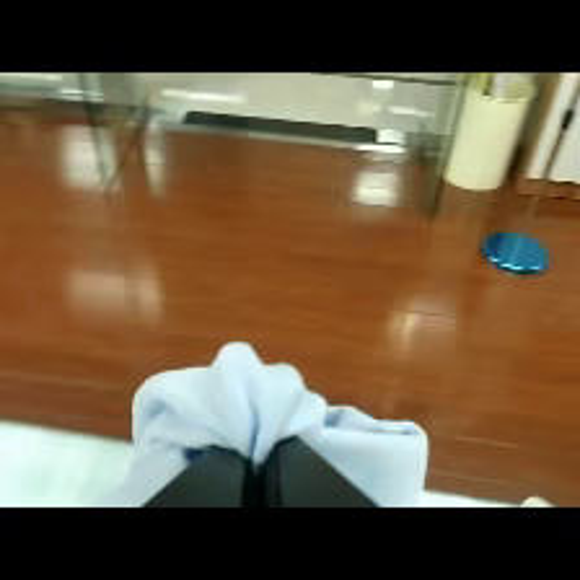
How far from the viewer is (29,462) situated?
0.737m

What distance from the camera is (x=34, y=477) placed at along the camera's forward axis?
0.724 metres

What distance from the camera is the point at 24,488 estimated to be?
0.714m

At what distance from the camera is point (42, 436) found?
0.764 meters

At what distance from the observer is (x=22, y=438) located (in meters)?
0.758

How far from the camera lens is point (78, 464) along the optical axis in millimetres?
738

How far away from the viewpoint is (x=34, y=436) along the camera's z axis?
0.763 meters

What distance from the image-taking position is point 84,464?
2.421 feet
